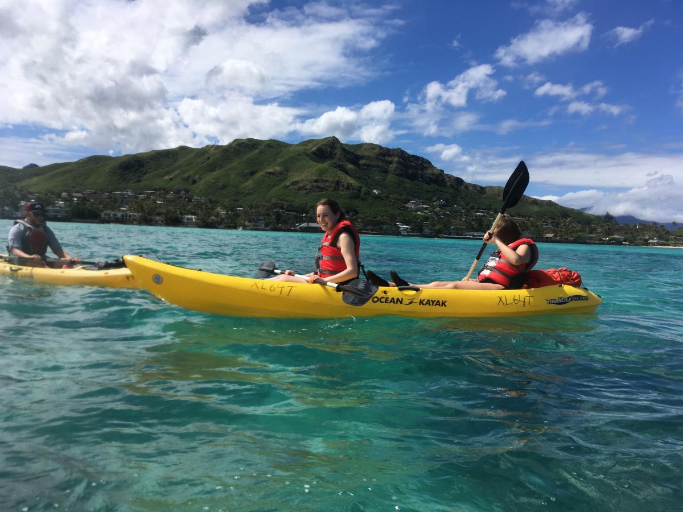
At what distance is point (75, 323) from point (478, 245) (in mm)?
75595

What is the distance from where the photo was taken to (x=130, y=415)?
3043 millimetres

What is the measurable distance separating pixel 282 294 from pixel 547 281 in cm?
478

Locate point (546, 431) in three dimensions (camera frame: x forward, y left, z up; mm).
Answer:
(3084, -1502, -1286)

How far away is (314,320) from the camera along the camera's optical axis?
21.1 feet

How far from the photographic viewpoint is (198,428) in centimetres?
292

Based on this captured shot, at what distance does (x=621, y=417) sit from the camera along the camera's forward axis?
338 centimetres

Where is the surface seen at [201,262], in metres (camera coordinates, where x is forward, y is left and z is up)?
(15.80, 5.24, -0.25)

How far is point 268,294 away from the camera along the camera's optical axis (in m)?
6.32

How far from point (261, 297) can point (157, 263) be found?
182 centimetres

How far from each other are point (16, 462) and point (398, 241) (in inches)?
2854

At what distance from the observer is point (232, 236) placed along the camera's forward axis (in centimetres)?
5509

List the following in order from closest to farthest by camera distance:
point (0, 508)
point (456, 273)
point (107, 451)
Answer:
1. point (0, 508)
2. point (107, 451)
3. point (456, 273)

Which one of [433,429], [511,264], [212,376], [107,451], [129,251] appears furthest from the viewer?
[129,251]

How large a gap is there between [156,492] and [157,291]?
16.0ft

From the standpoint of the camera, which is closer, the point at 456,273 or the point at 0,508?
the point at 0,508

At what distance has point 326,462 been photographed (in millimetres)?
2574

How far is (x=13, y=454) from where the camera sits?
2.46 meters

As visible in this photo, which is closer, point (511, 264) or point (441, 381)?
point (441, 381)

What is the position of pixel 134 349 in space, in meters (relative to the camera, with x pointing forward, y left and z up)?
(4.71, 2.32, -1.04)

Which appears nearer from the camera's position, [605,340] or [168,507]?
[168,507]

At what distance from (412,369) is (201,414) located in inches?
86.5

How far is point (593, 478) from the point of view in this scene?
8.21 ft
